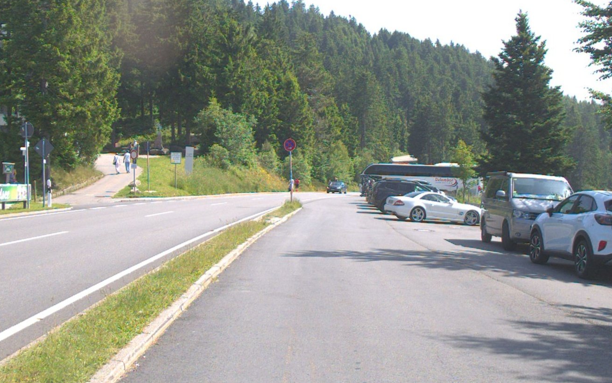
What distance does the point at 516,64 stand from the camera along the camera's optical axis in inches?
1847

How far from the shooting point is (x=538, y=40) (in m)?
46.5

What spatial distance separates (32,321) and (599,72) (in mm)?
14991

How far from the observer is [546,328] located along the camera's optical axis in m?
8.00

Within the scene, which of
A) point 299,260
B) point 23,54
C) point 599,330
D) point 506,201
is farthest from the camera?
point 23,54

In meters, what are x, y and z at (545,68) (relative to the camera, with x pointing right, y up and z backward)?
(14.07, 6.91, -45.08)

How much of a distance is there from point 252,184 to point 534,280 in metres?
67.7

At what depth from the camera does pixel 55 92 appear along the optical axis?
1866 inches

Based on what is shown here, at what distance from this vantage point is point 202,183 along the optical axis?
6195 centimetres

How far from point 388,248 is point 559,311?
27.2ft

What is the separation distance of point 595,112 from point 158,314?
17.8 metres

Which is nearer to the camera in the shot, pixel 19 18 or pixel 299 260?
pixel 299 260

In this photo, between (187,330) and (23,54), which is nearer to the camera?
(187,330)

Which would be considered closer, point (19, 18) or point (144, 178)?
point (19, 18)

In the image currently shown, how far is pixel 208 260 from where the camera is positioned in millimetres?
12029

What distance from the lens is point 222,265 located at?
11991mm

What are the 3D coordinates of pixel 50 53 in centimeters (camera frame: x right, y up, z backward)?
(-1539, 790, -4447)

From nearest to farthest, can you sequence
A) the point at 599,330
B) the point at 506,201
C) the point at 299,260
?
the point at 599,330 → the point at 299,260 → the point at 506,201

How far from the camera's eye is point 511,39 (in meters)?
46.8

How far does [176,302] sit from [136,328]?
4.84 ft

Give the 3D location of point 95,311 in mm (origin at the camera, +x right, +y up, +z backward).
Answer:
(-2086, -1130, -7412)

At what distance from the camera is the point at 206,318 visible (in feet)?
26.1

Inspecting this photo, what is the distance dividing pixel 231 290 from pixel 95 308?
259 cm
